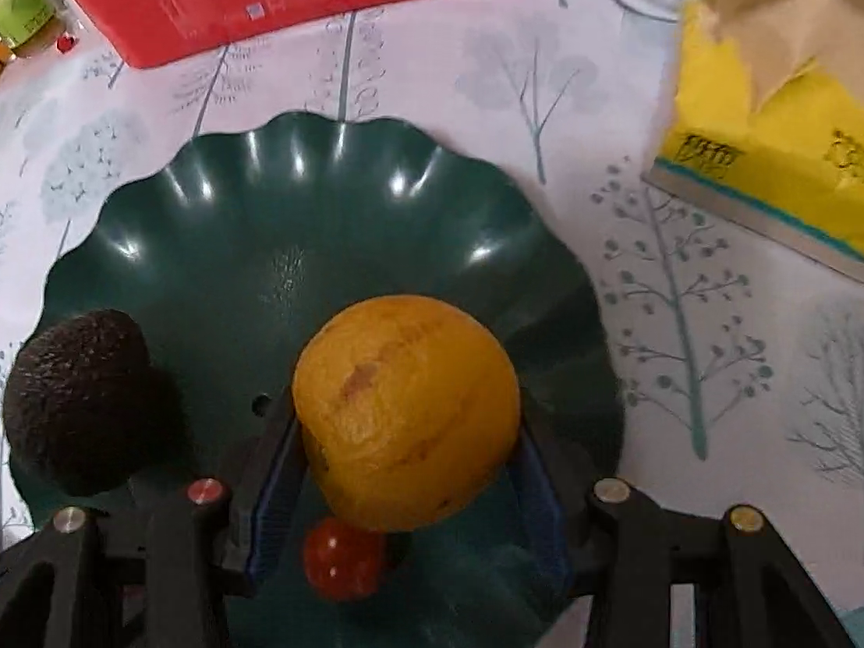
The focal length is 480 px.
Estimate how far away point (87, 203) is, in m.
0.228
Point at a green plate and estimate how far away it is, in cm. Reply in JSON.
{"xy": [268, 228], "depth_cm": 19.1}
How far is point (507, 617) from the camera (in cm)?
11.1
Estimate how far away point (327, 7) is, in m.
0.254
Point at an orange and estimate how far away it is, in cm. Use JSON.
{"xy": [406, 401], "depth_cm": 8.8}
